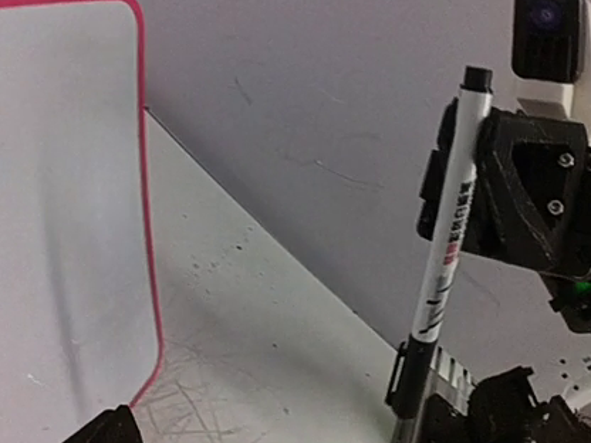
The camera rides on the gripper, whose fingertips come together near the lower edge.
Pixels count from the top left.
Centering the tool tip on the whiteboard @ [29, 324] calls for a sideways translation of 15.6 centimeters left.
For the fingertips to be even with the whiteboard @ [29, 324], the arm must advance 9.2 centimeters.
